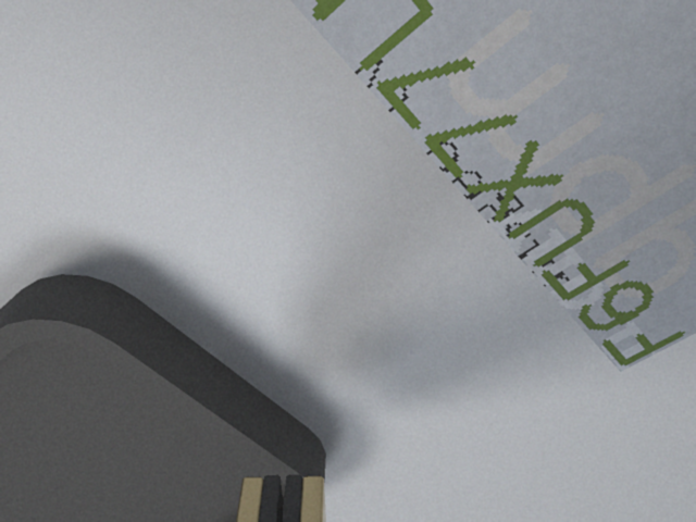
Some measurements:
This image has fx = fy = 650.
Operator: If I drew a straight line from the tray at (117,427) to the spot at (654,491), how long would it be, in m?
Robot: ~0.102 m
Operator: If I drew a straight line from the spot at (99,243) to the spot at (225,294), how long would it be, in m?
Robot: ~0.020 m
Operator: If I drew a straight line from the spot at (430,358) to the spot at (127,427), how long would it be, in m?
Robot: ~0.054 m
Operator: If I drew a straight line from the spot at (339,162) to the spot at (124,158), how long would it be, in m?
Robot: ~0.029 m
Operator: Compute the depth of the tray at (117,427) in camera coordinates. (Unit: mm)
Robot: ~114 mm
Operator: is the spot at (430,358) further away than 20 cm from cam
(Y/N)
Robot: N
